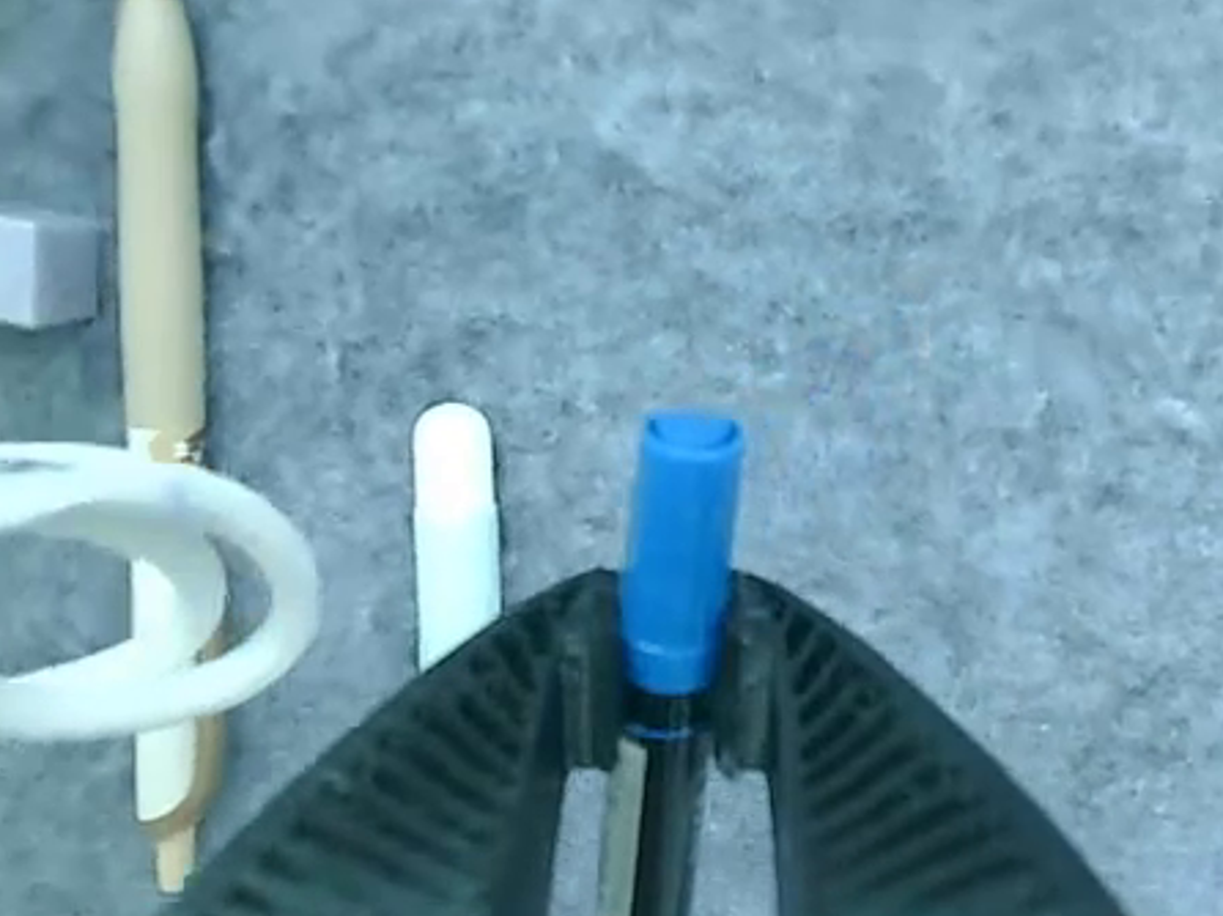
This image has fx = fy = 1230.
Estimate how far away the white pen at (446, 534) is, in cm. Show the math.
True size ≈ 1.2 cm
Opposite edges: (415, 536), (500, 533)
Size in pixels = √((500 − 415)² + (536 − 533)²) = 85 px
Distance = focal length × true size / size in pixels = 1230 × 1.2 / 85 = 17.4 cm
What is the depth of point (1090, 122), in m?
0.168
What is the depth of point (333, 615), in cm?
19.4
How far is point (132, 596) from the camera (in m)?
0.198
